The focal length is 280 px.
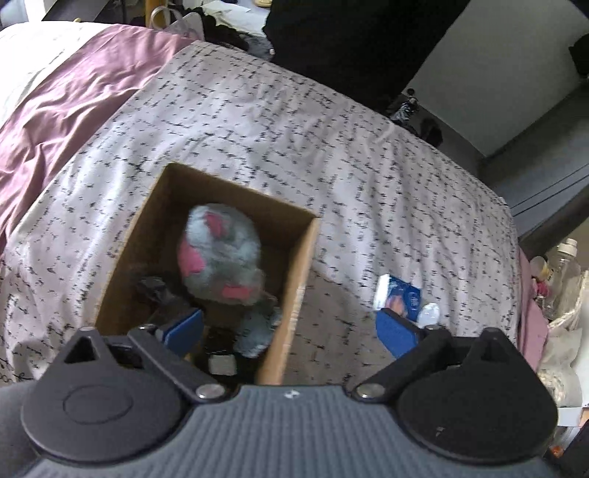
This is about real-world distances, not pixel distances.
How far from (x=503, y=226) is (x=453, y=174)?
0.181m

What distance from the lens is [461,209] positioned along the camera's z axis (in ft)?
1.502

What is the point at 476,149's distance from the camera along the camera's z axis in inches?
52.49

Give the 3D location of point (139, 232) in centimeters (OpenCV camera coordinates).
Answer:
(-13.2, -1.2, 21.5)

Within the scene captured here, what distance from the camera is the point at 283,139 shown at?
1.289 ft

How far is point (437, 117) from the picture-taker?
128.5cm

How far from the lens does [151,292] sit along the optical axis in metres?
0.226

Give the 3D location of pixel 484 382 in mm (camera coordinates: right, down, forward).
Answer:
(52, 37, 53)

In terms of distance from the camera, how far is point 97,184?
11.47 inches

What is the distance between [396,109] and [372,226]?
1.100m

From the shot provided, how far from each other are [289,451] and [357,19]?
76.6 centimetres

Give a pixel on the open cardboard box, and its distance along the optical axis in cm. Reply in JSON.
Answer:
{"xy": [295, 279], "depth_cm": 24.7}

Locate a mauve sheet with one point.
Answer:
(62, 99)

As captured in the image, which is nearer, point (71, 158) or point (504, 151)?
point (71, 158)

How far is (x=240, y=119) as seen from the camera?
38.5 cm

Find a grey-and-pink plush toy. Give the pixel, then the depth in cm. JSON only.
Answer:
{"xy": [220, 257], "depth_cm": 22.3}

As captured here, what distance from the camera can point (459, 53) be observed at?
0.891 m

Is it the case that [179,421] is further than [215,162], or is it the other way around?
[215,162]

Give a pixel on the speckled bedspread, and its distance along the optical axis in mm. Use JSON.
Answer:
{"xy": [295, 129], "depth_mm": 411}

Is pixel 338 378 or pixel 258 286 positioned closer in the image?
pixel 258 286

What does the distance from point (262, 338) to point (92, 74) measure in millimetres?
561
